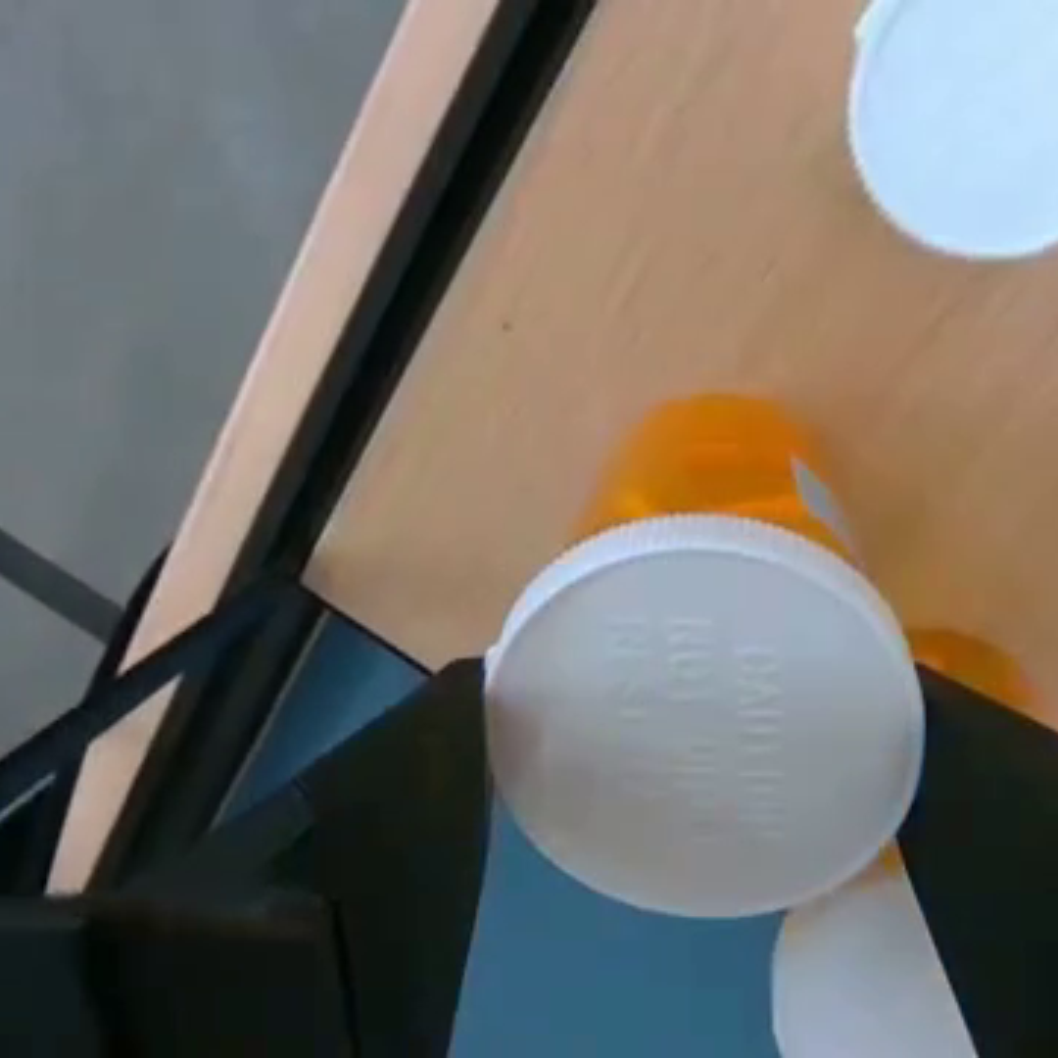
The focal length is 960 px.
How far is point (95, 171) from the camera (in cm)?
112.1
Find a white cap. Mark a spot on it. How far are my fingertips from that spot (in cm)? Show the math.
Where the fingertips would meet: pixel (693, 704), depth ≈ 11.0 cm
White cap: pixel (703, 695), depth ≈ 9.3 cm
Ahead = object depth - fingertip depth = 9.3 - 11.0 = -1.7 cm
Right of the fingertips ≈ 0.0 cm
Down from the fingertips ≈ -0.4 cm
Distance = √(ahead² + right² + down²) = √((-1.7)² + 0.0² + (-0.4)²) = 1.7 cm
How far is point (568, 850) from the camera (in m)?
0.10
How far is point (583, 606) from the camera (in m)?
0.09
